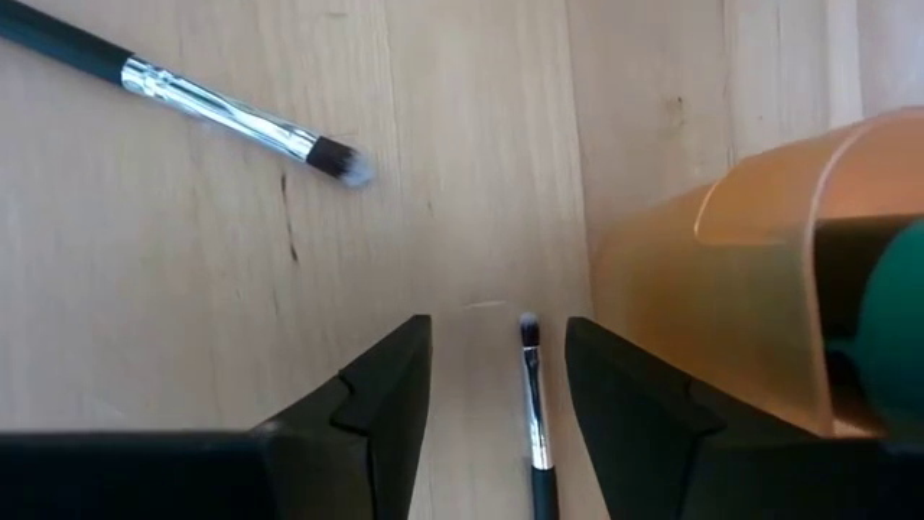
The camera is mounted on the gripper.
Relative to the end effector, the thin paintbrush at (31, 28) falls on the left.
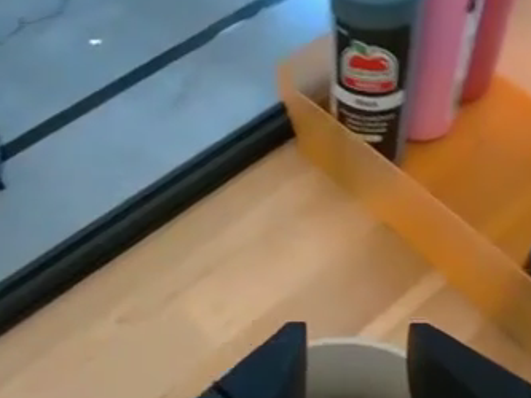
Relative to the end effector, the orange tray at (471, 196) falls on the right.
